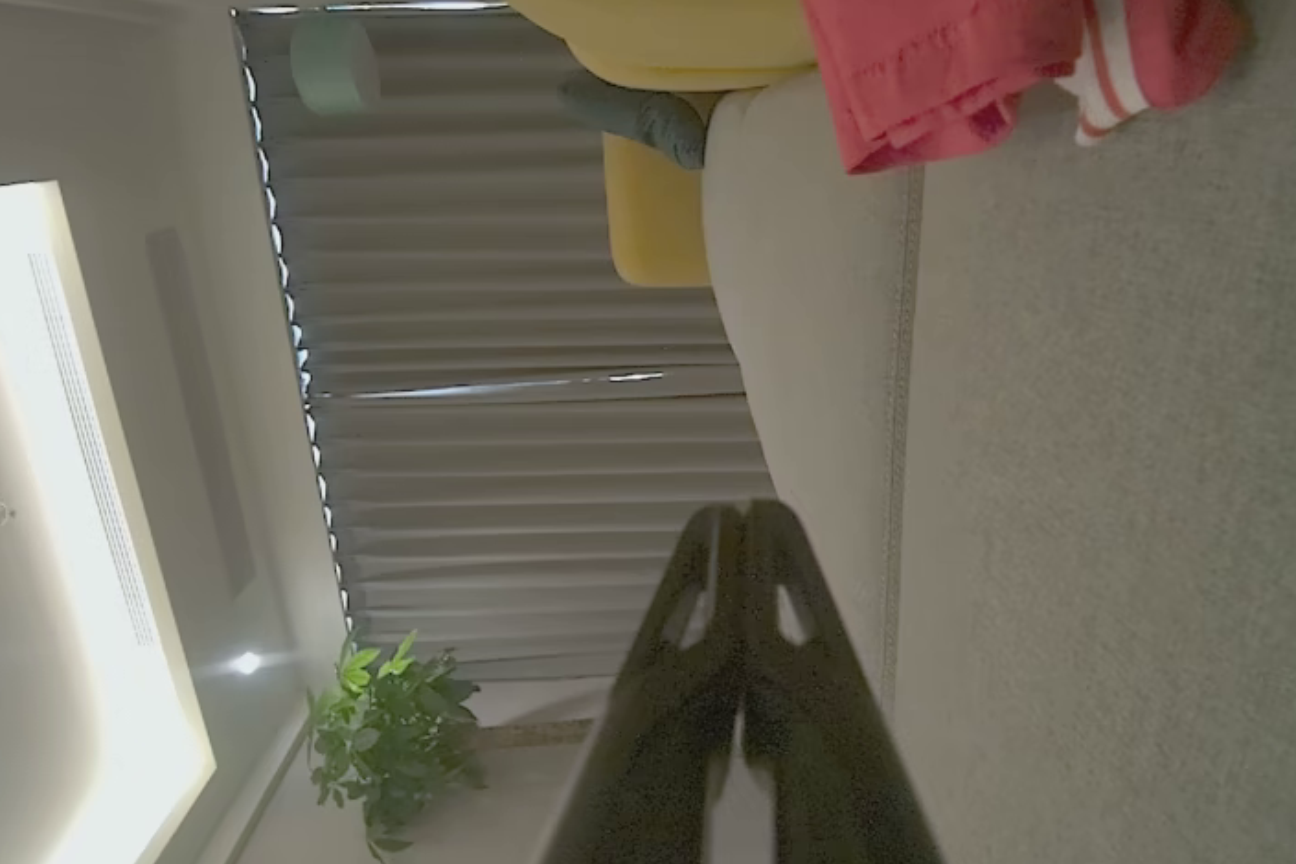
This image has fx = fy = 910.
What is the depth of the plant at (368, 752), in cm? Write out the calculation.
Physical size ≈ 71.4 cm
Edges: (319, 794), (459, 678)
Size in pixels = sqrt((459 - 319)^2 + (794 - 678)^2) = 182 px
Distance from the camera = focal length * physical size / size in pixels = 910 * 71.4 / 182 = 357.0 cm
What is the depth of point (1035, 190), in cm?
25.5
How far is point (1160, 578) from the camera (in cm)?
20.1
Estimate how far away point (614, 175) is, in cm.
285.4
